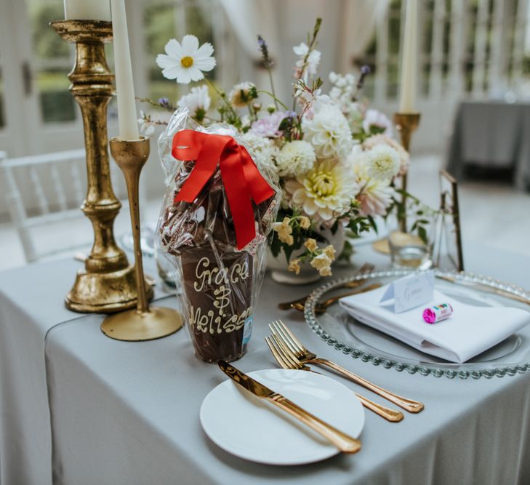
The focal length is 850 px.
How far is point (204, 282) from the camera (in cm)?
93.0
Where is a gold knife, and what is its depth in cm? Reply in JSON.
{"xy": [293, 410], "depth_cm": 82.2}
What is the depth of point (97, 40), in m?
1.059
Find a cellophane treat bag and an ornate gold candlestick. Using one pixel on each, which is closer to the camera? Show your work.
Cellophane treat bag: at (215, 232), depth ≈ 90.7 cm
Ornate gold candlestick: at (100, 197), depth ≈ 111.7 cm
Compare the depths: 90.7 < 111.7
Closer to the camera: cellophane treat bag
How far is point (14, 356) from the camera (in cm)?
116.6
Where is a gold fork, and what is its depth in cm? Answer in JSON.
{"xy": [344, 372], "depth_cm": 92.0}
